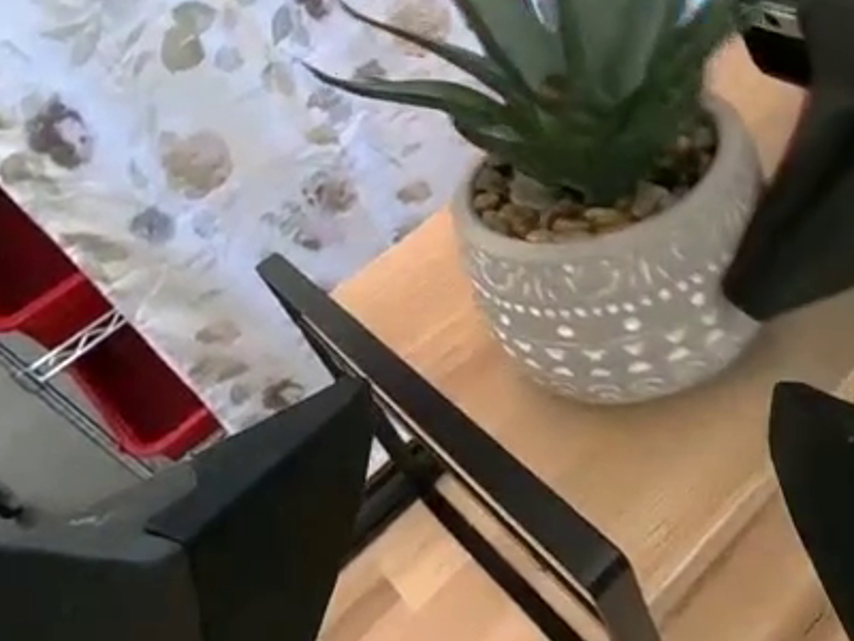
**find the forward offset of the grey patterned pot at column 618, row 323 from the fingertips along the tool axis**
roughly 6.8 cm

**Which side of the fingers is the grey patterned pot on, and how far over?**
right 1.7 cm

